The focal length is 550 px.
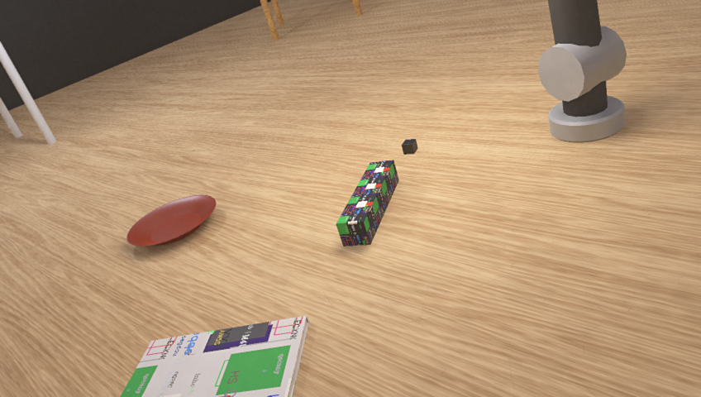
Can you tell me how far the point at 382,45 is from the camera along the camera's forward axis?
5.866 ft

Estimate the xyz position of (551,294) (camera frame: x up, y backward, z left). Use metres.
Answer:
(-0.103, -0.589, -0.215)

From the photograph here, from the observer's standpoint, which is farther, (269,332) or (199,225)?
(199,225)

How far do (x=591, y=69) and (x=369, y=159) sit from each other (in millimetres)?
405

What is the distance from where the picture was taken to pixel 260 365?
0.602 meters

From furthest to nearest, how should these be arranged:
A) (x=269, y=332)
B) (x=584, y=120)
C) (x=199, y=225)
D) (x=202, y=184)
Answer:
(x=202, y=184), (x=199, y=225), (x=584, y=120), (x=269, y=332)

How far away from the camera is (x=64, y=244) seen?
108.0 centimetres

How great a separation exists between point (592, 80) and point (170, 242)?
0.724 metres

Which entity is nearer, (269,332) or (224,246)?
(269,332)

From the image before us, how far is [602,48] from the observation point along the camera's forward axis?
0.811 m

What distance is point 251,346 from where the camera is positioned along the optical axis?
0.636 meters

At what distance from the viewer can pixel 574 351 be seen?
1.693 ft

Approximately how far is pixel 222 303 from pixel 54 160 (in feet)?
3.974

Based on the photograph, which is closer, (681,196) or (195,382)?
(195,382)

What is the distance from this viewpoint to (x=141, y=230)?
1003 mm

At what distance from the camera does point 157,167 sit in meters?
1.338

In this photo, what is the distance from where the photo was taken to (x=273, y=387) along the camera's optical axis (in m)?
0.568

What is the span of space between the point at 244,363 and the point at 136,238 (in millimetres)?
457

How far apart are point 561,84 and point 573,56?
0.174 ft

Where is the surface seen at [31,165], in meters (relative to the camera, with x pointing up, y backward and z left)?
(0.103, -1.702, 0.983)

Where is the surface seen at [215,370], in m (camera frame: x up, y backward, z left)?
(-0.192, -0.617, 0.151)

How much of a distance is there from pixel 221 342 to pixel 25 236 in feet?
2.478

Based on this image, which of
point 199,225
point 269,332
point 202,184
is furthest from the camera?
point 202,184
